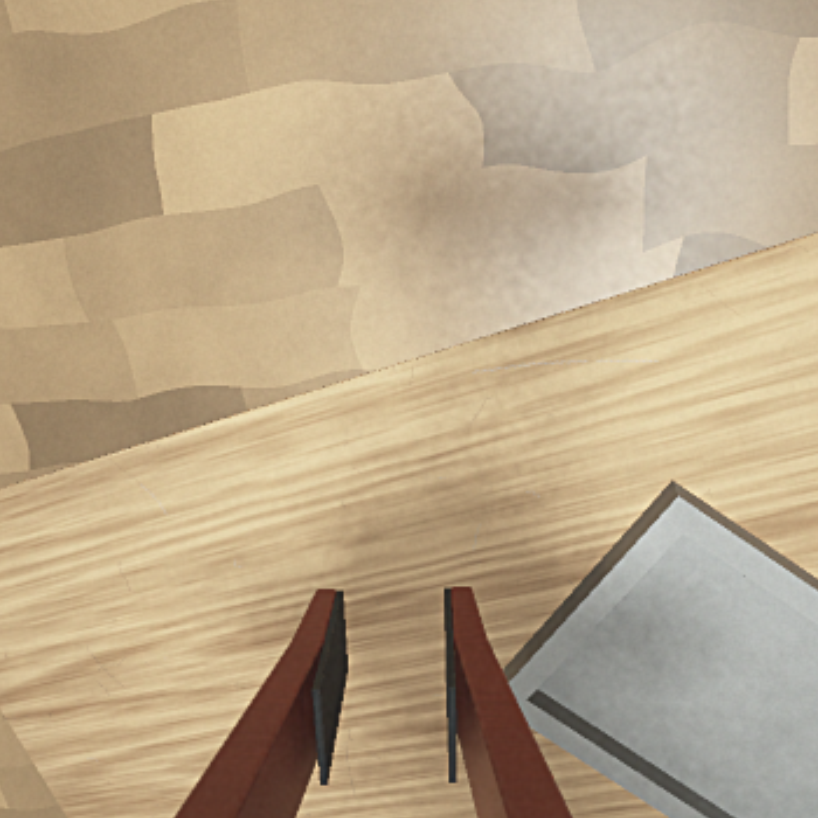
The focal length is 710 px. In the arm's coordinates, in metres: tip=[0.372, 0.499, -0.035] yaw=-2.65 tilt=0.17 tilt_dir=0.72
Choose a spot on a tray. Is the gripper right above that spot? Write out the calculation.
Tray: at (746, 695)
Going straight down, the gripper lands at: (433, 523)
Offset right in the image ~ 0.096 m
Offset up in the image ~ -0.050 m
Image right, in the arm's axes = (cos(yaw), sin(yaw)) = (cos(-2.65), sin(-2.65)) = (-0.882, -0.472)
Image up, in the arm's axes = (-sin(yaw), cos(yaw)) = (0.472, -0.882)
Move = offset right * image right + offset up * image up = 0.096 * (-0.882, -0.472) + (-0.050) * (0.472, -0.882) = (-0.108, -0.001) m
New position = tip + move = (0.372, 0.499) + (-0.108, -0.001) = (0.264, 0.498) m
Distance to move = sqrt((-0.108)**2 + (-0.001)**2) = 0.108 m
Lined up (within 0.02 m)? 0.108 >= 0.02, so no
